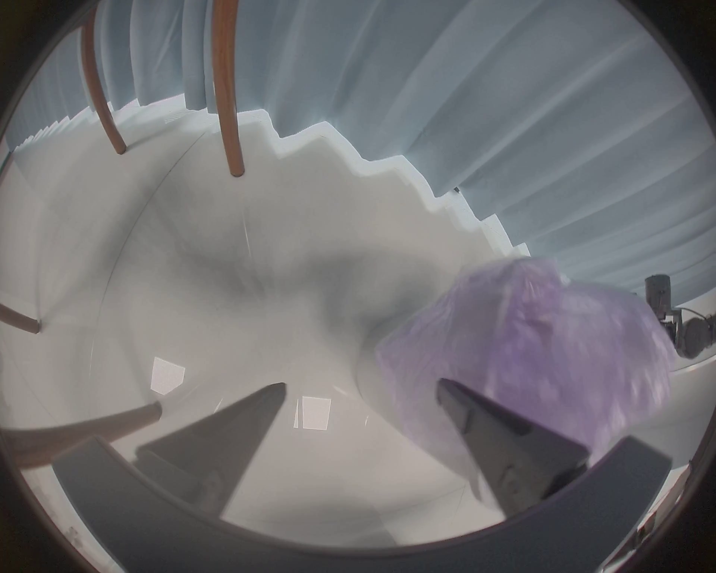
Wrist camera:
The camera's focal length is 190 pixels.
viewer distance to the point at (234, 206) (cm): 27.8
viewer distance to the point at (500, 238) (cm): 56.7
viewer distance to the point at (218, 160) (cm): 27.9
viewer distance to the point at (388, 297) (cm): 35.5
viewer distance to the point at (292, 167) (cm): 33.9
viewer distance to the point at (235, 290) (cm): 25.3
